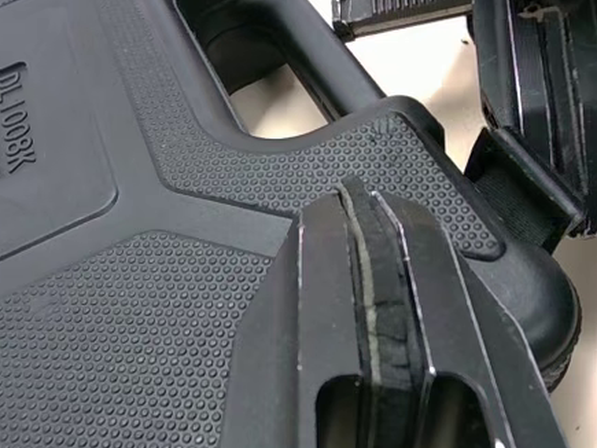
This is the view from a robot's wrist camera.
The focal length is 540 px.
**Question:** I need to know which of the point at column 84, row 323 and the point at column 526, row 400 is farther from the camera.
**Answer:** the point at column 84, row 323

**Question:** Please tell me the depth of the point at column 80, row 32 as seen from the camera.
**Answer:** roughly 16.5 centimetres

**Question:** Which object has the greater depth, the point at column 192, row 360 or the point at column 373, row 303?
**Answer:** the point at column 192, row 360

**Question:** Which is the closer of the two, the point at column 328, row 171 or the point at column 324, row 105?
**Answer:** the point at column 328, row 171

**Question:** Give the 3D distance separating the point at column 373, row 303 and the point at column 80, row 32.
**Answer:** roughly 14.2 centimetres

